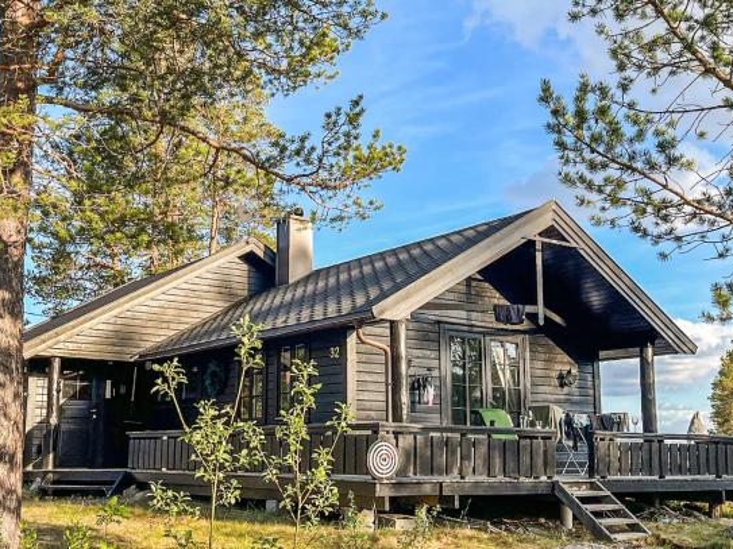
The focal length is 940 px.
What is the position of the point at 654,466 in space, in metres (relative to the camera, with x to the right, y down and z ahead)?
(4.80, 3.20, 15.70)

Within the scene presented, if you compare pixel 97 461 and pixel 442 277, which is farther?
pixel 97 461

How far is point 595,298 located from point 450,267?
4732 mm

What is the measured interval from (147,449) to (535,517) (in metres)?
7.42

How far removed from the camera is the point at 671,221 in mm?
11005

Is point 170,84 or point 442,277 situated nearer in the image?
point 170,84

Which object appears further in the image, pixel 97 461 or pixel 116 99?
pixel 97 461

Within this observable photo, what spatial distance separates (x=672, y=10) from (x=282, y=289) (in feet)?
40.0

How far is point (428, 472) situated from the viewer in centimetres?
1312

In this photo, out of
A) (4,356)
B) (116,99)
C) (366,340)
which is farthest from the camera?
(366,340)

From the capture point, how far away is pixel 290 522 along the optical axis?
13004 millimetres

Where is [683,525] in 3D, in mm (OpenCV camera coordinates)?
(4928, 3901, 14619)

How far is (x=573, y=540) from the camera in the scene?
12.4 m

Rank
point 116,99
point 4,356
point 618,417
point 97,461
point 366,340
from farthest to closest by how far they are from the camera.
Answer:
point 97,461 → point 618,417 → point 366,340 → point 116,99 → point 4,356

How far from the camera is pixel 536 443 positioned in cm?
1413

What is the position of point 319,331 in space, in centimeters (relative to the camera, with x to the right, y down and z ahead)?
(-80, 96, 1591)

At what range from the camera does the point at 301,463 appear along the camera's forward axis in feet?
46.6

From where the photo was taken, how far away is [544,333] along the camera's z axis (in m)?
19.1

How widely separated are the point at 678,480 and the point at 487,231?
17.8ft

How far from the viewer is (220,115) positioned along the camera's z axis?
13735mm

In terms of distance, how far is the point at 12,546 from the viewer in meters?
10.2

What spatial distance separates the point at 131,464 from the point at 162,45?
9.58m

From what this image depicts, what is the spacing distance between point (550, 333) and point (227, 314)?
696cm
